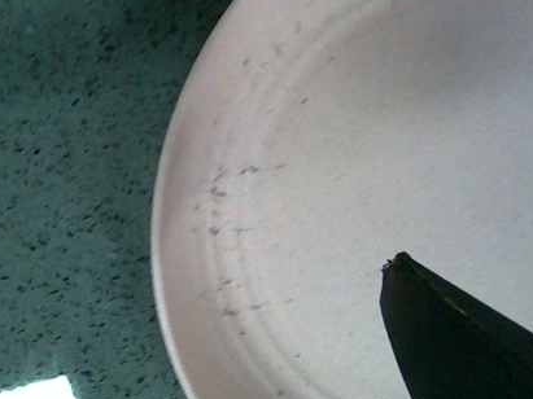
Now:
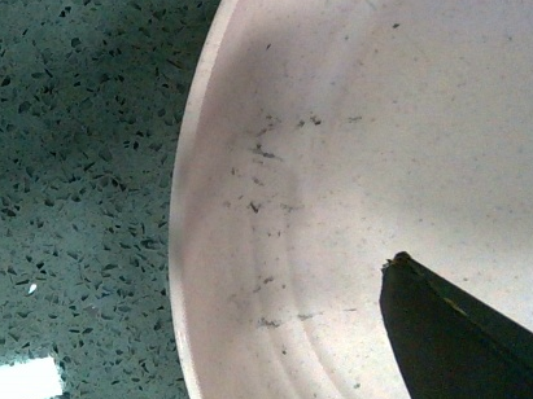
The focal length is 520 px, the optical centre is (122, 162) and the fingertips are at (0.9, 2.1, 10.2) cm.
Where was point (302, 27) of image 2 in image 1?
[238, 107]
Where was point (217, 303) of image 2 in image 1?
[191, 299]
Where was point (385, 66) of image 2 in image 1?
[299, 128]
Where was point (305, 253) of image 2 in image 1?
[252, 261]
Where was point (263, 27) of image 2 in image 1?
[211, 111]
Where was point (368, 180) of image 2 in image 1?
[293, 208]
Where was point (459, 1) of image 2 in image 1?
[346, 83]
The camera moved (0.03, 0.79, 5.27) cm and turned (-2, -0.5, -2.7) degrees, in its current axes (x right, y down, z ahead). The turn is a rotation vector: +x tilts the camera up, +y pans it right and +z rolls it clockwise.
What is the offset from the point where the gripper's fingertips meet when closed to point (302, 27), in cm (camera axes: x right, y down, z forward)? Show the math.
In image 1: (238, 107)
Lens distortion: small
Without the rotation = (238, 107) rotated by (2, 0.5, 2.7) degrees = (246, 94)
Parallax in y = 94 − 27 = 67 px
Pixels from centre = 94 − 162 = -68 px
Depth = (focal length × move down − pixels from centre × move ahead) ÷ parallax = (520 × 0.79 − (-68) × 5.27) ÷ 67 = (410.8 − (-358.36)) ÷ 67 = 769.16 ÷ 67 = 11.5 cm
Right of the camera = (x − centre x) × depth ÷ focal length = (302 − 122) × 11.5 ÷ 520 = 4.0 cm
Down from the camera = (y − centre y) × depth ÷ focal length = (27 − 162) × 11.5 ÷ 520 = -3.0 cm
From the fingertips = (right, down, depth) − fingertips = (4.0, -3.0, 11.5) − (0.9, 2.1, 10.2) = (3.1, -5.1, 1.3) cm
Between the fingers? no
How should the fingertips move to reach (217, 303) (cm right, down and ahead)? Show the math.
In image 1: (191, 299)
Lens distortion: small
Without the rotation = (191, 299) rotated by (2, 0.5, 2.7) degrees = (189, 283)
Parallax in x = 189 − 217 = -28 px
Pixels from centre = 189 − 122 = 67 px
Depth = (focal length × move right − pixels from centre × move ahead) ÷ parallax = (520 × 0.03 − 67 × 5.27) ÷ (-28) = (15.6 − 353.09) ÷ (-28) = -337.49 ÷ (-28) = 12.1 cm
Right of the camera = (x − centre x) × depth ÷ focal length = (217 − 122) × 12.1 ÷ 520 = 2.2 cm
Down from the camera = (y − centre y) × depth ÷ focal length = (303 − 162) × 12.1 ÷ 520 = 3.3 cm
From the fingertips = (right, down, depth) − fingertips = (2.2, 3.3, 12.1) − (0.9, 2.1, 10.2) = (1.3, 1.2, 1.9) cm
Between the fingers? no
